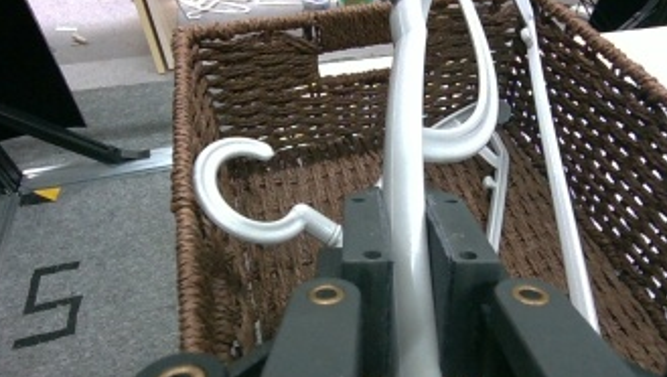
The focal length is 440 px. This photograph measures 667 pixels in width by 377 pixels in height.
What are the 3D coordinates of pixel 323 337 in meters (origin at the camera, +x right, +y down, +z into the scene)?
(-0.001, 0.020, 0.060)

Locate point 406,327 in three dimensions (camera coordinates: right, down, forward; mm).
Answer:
(14, 27, 83)

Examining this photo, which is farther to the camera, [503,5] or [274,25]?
[503,5]

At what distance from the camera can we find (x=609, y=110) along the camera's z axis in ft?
0.876

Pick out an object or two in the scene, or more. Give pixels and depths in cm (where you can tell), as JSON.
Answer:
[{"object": "smooth grey hanger", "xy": [406, 155]}, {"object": "woven basket", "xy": [242, 104], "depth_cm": 32.5}]

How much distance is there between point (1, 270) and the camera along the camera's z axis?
1092mm

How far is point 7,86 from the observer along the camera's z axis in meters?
1.160

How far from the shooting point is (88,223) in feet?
3.908

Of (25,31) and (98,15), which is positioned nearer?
(25,31)

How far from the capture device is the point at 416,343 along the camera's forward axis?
0.265ft

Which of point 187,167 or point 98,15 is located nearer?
point 187,167

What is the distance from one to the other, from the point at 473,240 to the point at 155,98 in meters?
1.695

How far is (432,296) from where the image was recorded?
85 millimetres

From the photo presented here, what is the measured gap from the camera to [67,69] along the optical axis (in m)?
1.758

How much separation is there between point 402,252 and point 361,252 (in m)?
0.016

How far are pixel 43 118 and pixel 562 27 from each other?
4.457 feet

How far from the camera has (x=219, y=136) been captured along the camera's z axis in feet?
1.093

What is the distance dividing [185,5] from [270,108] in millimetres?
2100
